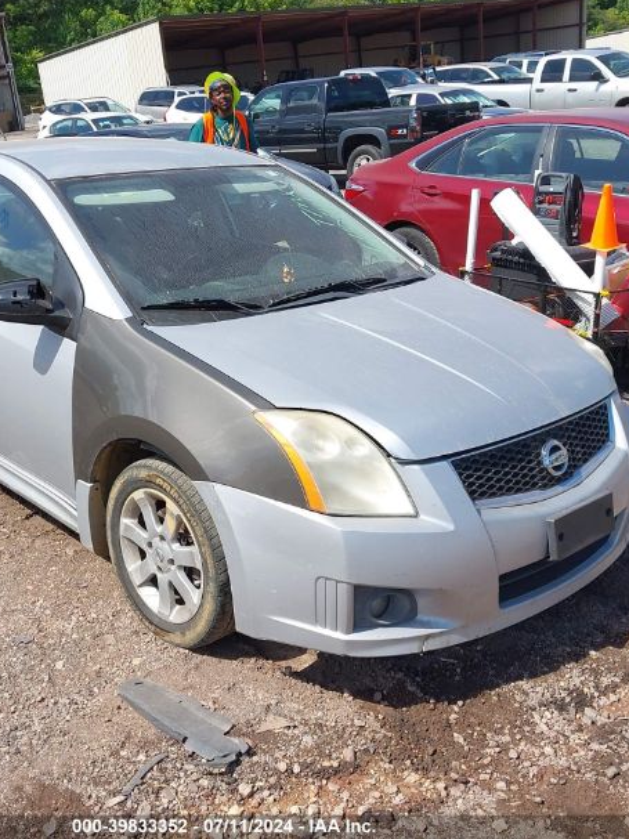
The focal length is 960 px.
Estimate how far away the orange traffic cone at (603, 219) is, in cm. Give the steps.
Edges: (611, 184), (593, 250)
Actual size ≈ 37.6 cm
Size in the image = √((611 − 593)² + (250 − 184)²) = 68 px
Depth = focal length × actual size ÷ size in the image = 960 × 37.6 ÷ 68 = 530.8 cm
